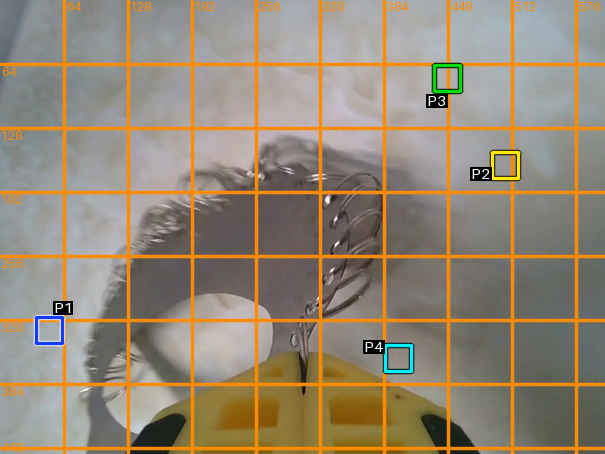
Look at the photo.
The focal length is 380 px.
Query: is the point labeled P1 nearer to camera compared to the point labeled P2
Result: No.
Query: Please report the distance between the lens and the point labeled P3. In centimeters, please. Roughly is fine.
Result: Around 13 centimeters.
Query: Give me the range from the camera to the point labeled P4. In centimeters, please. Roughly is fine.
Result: Roughly 12 centimeters from the viewpoint.
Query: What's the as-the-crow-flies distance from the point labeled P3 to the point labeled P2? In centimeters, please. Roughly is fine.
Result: roughly 4 centimeters
